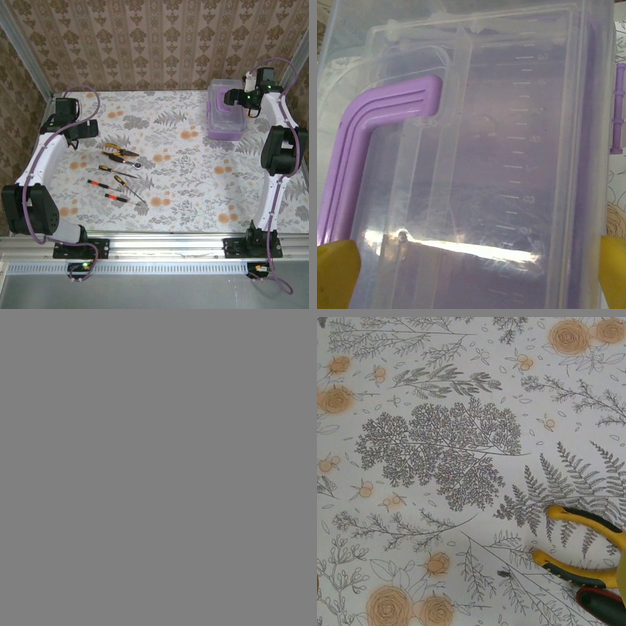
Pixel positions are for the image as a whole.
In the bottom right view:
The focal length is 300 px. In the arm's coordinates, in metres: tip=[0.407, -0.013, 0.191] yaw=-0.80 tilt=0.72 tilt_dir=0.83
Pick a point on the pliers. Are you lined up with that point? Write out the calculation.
Pliers: pixel (582, 519)
Going straight down, the gripper lands at: (475, 550)
Error right in the picture ≈ 0.089 m
Error up in the picture ≈ 0.023 m
Picture right, in the arm's axes = (cos(yaw), sin(yaw)) = (cos(-0.80), sin(-0.80)) = (0.697, -0.717)
Picture up, in the arm's axes = (-sin(yaw), cos(yaw)) = (0.717, 0.697)
Move = error right · picture right + error up · picture up = 0.089 · (0.697, -0.717) + 0.023 · (0.717, 0.697) = (0.079, -0.048) m
New position = tip + move = (0.407, -0.013) + (0.079, -0.048) = (0.486, -0.061) m
Distance to move = √(0.079² + (-0.048)²) = 0.092 m
Lined up (within 0.02 m)? 0.092 ≥ 0.02, so no
